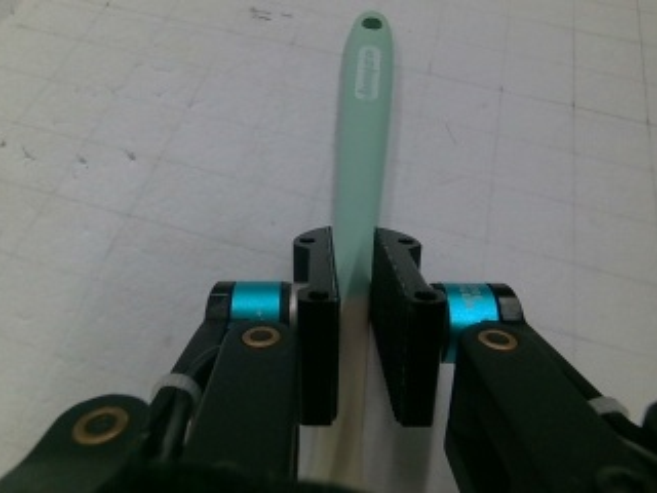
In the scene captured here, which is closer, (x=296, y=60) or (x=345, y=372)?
(x=345, y=372)

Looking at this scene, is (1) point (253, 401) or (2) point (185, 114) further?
(2) point (185, 114)

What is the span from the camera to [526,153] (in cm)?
13.8

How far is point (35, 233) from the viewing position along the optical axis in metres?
0.115

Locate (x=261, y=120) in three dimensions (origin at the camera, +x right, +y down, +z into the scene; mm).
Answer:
(-21, -39, 137)

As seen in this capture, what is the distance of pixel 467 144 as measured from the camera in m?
0.138

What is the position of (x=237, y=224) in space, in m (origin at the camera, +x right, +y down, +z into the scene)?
(-0.025, -0.006, 0.120)

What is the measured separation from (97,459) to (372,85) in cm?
12.4

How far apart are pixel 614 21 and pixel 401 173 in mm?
115

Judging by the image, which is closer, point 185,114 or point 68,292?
point 68,292

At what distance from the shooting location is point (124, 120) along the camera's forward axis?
0.440ft

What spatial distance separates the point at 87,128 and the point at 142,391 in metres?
0.083

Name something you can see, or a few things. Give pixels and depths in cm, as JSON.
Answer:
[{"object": "mint-green spatula handle", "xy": [360, 132], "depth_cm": 13.0}]

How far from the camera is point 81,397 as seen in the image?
0.097m

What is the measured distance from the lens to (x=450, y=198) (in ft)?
0.422

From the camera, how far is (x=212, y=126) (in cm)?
13.5

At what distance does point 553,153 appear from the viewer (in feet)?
0.456

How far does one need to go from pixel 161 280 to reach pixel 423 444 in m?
0.073
